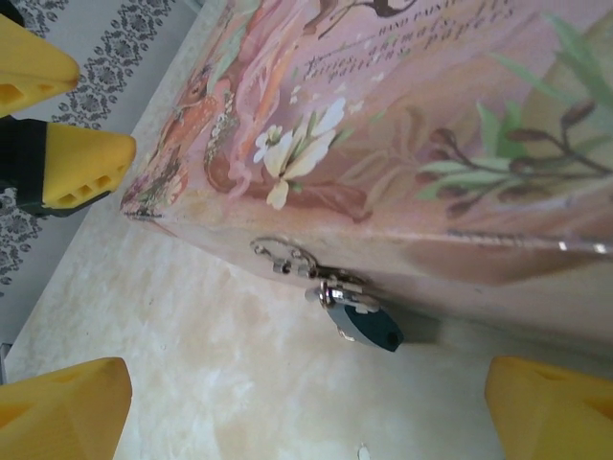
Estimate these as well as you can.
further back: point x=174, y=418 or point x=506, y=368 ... Point x=174, y=418.
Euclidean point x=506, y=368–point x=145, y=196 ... 14.9 centimetres.
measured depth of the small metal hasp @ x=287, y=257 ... 11.3 centimetres.
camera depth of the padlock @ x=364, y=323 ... 12.6 centimetres.
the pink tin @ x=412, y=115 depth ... 7.6 centimetres.
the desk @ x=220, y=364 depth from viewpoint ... 21.7 centimetres.
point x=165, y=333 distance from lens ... 27.5 centimetres.
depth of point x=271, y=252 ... 11.5 centimetres.
